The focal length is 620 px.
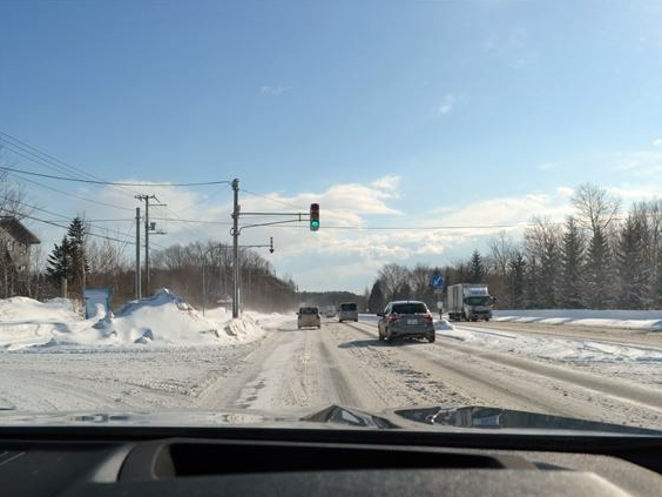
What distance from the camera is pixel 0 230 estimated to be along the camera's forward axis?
49.2 m

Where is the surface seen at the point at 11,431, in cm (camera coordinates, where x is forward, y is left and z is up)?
(281, 146, -84)

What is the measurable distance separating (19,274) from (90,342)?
192ft

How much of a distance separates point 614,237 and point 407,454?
8219 cm

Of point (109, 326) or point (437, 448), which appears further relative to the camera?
point (109, 326)

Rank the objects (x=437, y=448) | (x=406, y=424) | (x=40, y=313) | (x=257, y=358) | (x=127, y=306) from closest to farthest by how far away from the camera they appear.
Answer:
(x=437, y=448), (x=406, y=424), (x=257, y=358), (x=127, y=306), (x=40, y=313)

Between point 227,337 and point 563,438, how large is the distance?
27237 millimetres

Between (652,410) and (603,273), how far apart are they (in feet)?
220

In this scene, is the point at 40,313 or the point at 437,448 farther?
the point at 40,313

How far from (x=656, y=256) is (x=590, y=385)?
2889 inches

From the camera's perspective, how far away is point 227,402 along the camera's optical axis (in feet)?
34.6

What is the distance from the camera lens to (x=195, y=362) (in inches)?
710

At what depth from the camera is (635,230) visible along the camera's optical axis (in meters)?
72.6

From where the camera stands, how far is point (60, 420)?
320 cm

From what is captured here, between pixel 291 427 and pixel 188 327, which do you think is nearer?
pixel 291 427

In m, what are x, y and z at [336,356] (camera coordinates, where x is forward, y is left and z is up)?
(19.95, -0.17, -3.49)

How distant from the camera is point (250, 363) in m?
17.9

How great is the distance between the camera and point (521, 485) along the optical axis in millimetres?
1821

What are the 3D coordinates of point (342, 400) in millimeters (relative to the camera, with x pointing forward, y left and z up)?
(10678, -192, -2622)

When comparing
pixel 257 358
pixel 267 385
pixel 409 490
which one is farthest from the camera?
pixel 257 358

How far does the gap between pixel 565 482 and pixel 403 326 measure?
23596 millimetres

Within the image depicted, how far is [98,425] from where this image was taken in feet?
9.44

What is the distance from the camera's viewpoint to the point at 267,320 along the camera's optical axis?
7046cm
